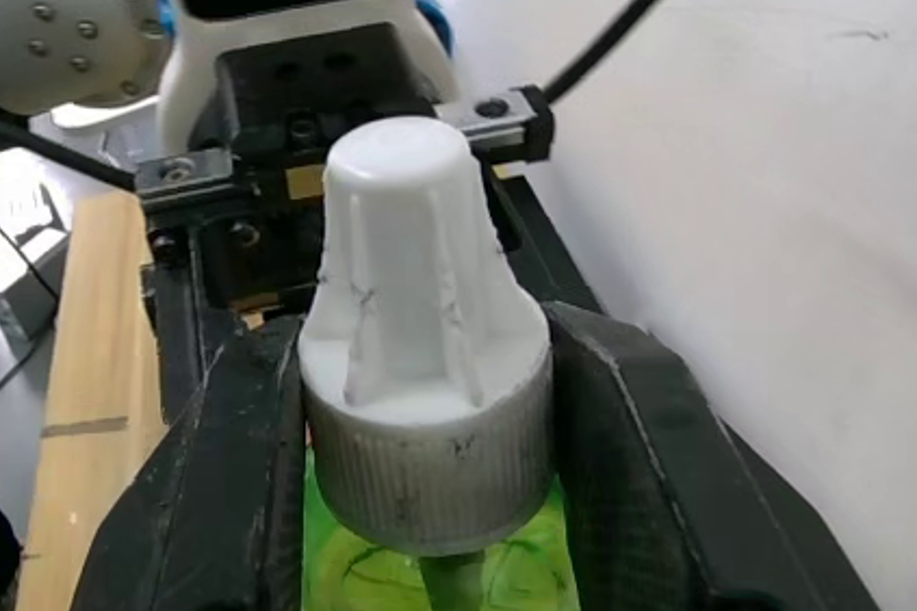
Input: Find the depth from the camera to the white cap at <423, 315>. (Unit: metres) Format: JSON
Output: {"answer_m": 0.08}
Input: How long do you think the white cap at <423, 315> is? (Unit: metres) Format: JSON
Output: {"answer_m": 0.05}
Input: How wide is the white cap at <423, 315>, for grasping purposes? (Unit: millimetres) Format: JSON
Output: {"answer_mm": 26}
